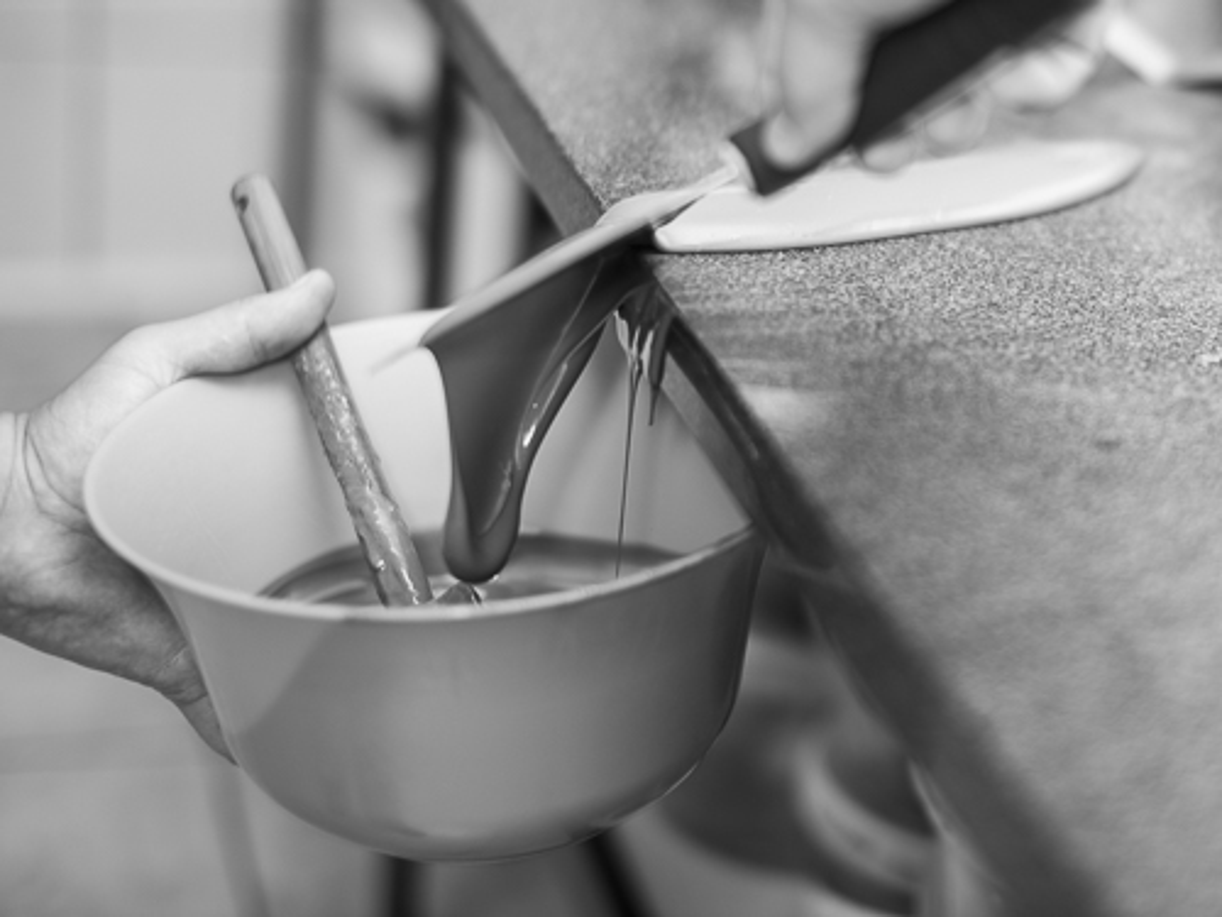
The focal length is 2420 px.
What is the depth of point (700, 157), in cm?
105.8
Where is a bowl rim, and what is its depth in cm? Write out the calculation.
Location: (377, 610)
Endpoints: (98, 536), (758, 536)
Size in the image = 758 - 98 = 660 px
Actual size ≈ 21.5 cm
Depth = focal length * actual size / size in the image = 2420 * 21.5 / 660 = 78.8 cm
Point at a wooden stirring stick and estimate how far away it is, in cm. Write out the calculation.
Location: (336, 412)
Endpoints: (248, 177), (409, 602)
Size in the image = sqrt((409 - 248)^2 + (602 - 177)^2) = 454 px
Actual size ≈ 17.7 cm
Depth = focal length * actual size / size in the image = 2420 * 17.7 / 454 = 94.3 cm
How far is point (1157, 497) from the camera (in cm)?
77.8
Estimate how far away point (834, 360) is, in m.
0.848
